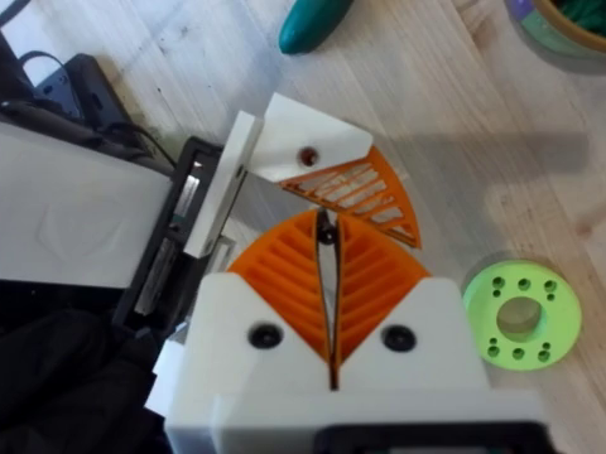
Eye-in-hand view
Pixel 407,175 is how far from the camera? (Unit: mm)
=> 378
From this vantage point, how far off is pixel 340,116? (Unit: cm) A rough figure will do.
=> 38
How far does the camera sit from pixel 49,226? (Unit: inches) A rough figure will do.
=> 7
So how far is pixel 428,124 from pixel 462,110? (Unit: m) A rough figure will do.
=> 0.03
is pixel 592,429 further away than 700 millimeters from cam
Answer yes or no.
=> no
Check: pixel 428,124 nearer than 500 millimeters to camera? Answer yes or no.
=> yes
